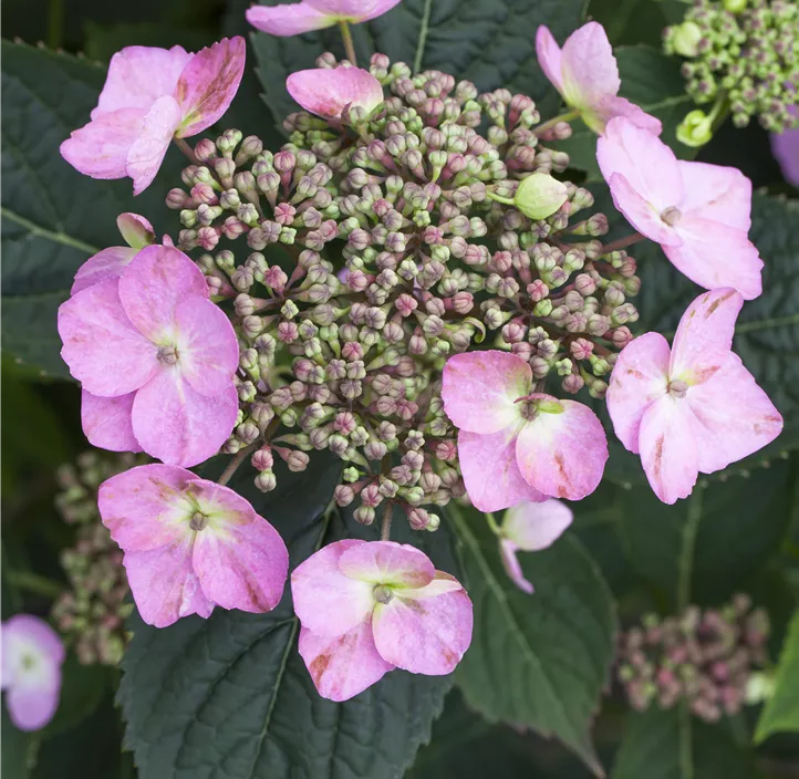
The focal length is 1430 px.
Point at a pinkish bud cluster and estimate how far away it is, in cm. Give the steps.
Position in the image: (396, 277)
Edge pixels: (240, 363), (572, 184)
Apparent span = √((572 − 240)² + (363 − 184)²) = 377 px
Physical span ≈ 5.8 cm
Depth = focal length × physical span ÷ apparent span = 1430 × 5.8 ÷ 377 = 22.0 cm
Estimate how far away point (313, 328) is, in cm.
21.2
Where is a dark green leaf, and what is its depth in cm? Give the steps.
Position in the image: (537, 639)
Edge pixels: (479, 515), (594, 771)
Apparent span = √((594 − 479)² + (771 − 515)²) = 281 px
Physical span ≈ 5.8 cm
Depth = focal length × physical span ÷ apparent span = 1430 × 5.8 ÷ 281 = 29.5 cm
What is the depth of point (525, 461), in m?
0.210
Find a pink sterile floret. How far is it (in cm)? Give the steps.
Position in the image: (152, 359)
Edge pixels: (130, 261), (183, 465)
Apparent span = √((183 − 130)² + (465 − 261)²) = 211 px
Physical span ≈ 3.1 cm
Depth = focal length × physical span ÷ apparent span = 1430 × 3.1 ÷ 211 = 21.0 cm
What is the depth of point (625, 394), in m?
0.210
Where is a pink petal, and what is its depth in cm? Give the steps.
Position in the image: (238, 553)
Edge pixels: (208, 481), (262, 612)
Apparent span = √((262 − 208)² + (612 − 481)²) = 142 px
Physical span ≈ 2.1 cm
Depth = focal length × physical span ÷ apparent span = 1430 × 2.1 ÷ 142 = 21.1 cm
